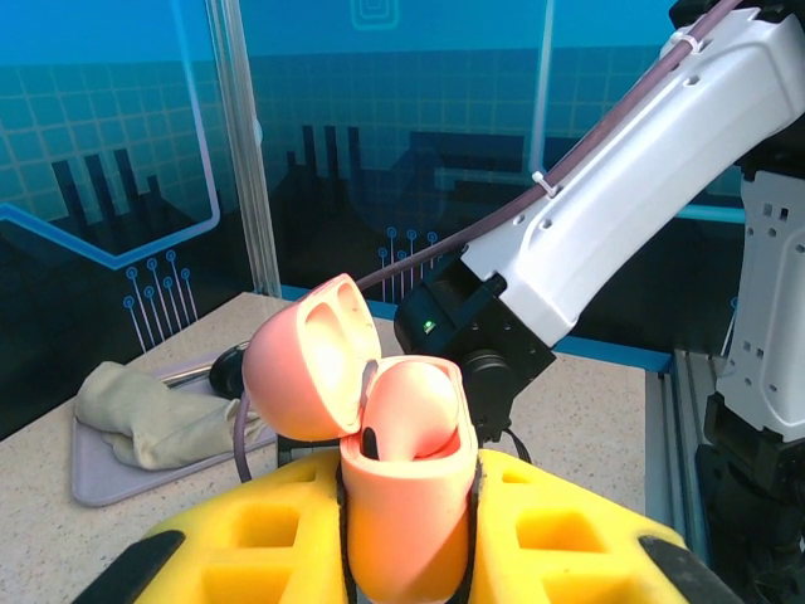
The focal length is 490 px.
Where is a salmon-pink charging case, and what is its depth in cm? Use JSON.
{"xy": [311, 386], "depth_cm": 6.6}
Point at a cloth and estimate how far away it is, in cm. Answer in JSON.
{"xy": [157, 427], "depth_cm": 55.1}
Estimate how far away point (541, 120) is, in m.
0.662
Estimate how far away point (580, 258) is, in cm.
24.5
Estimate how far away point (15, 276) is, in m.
0.575
